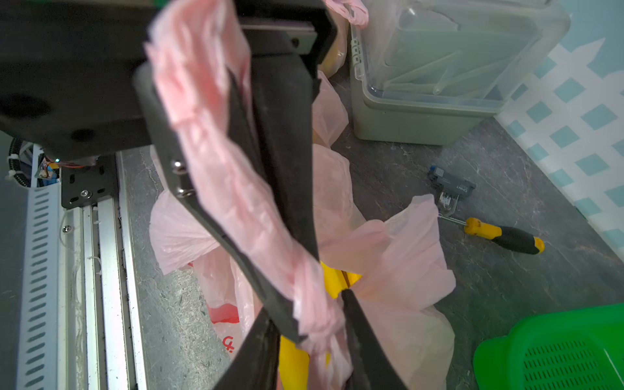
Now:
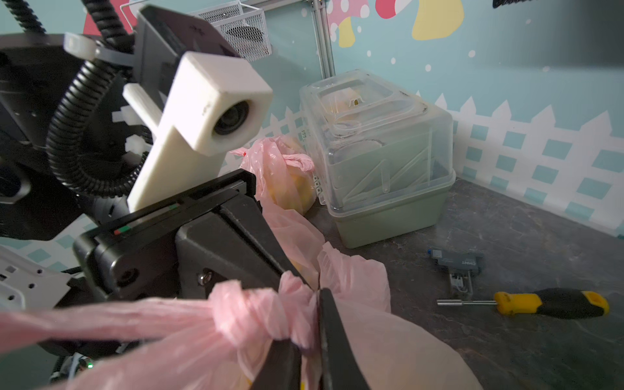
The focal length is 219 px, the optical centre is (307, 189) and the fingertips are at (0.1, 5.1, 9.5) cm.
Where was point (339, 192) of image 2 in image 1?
[387, 71]
